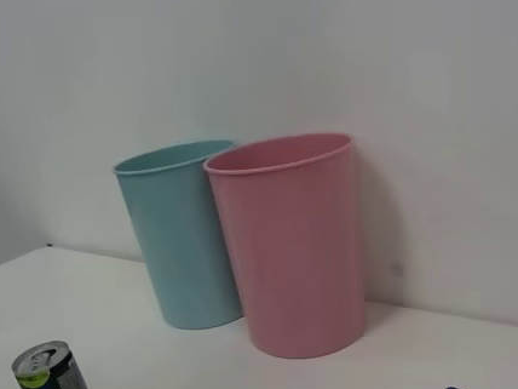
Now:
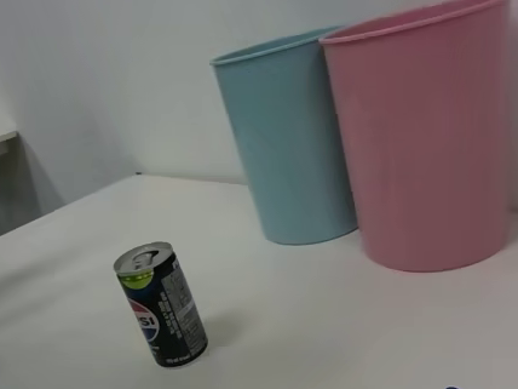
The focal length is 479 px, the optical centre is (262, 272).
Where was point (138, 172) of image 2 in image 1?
[48, 243]
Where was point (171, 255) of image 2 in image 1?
[67, 354]
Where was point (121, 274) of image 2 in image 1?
[19, 375]
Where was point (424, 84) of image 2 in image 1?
[286, 212]
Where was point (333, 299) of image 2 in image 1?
[218, 386]
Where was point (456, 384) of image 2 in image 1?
out of view
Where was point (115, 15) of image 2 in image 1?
[27, 99]
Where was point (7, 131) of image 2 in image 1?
out of view
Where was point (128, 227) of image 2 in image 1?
[32, 304]
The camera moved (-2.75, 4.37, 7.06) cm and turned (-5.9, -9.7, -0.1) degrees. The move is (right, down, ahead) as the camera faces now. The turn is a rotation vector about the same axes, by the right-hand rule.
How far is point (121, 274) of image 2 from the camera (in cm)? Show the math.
Same point in image 1: (19, 375)
Lens distortion: small
Without the rotation = (19, 375) rotated by (5.9, 9.7, 0.1) degrees = (117, 319)
Parallax in y = 319 - 274 = 45 px
Pixels from centre = 319 - 272 = 47 px
Depth = (focal length * move down - pixels from centre * move ahead) / parallax = (479 * 4.37 - 47 * 7.06) / 45 = (2093.23 - 331.82) / 45 = 1761.41 / 45 = 39.1 cm
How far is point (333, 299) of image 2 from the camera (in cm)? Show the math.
Same point in image 1: (218, 386)
Lens distortion: small
Without the rotation = (218, 386) rotated by (5.9, 9.7, 0.1) degrees = (299, 335)
Parallax in y = 335 - 299 = 36 px
Pixels from centre = 335 - 272 = 63 px
Depth = (focal length * move down - pixels from centre * move ahead) / parallax = (479 * 4.37 - 63 * 7.06) / 36 = (2093.23 - 444.78) / 36 = 1648.45 / 36 = 45.8 cm
